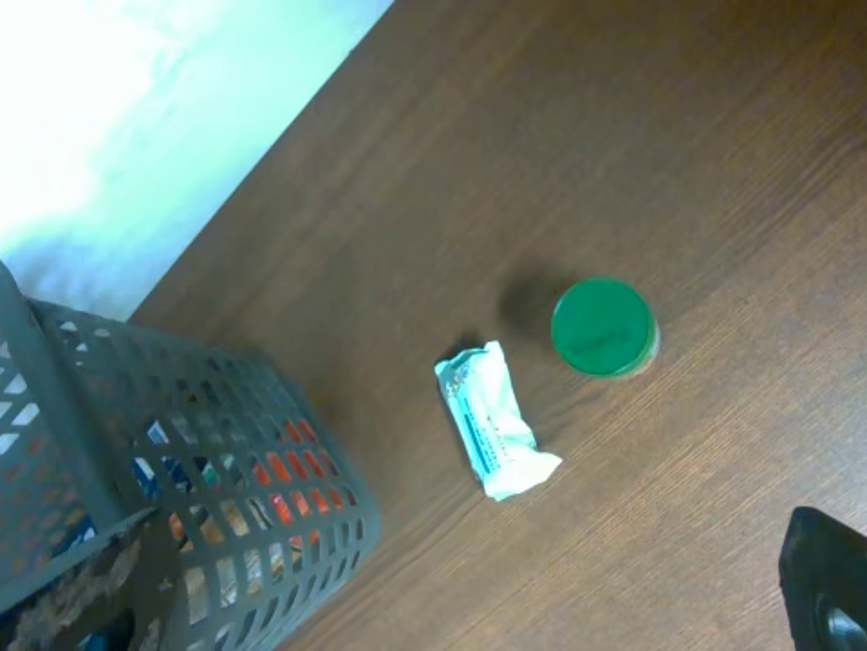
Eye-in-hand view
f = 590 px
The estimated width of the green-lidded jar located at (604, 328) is 6.9 centimeters.
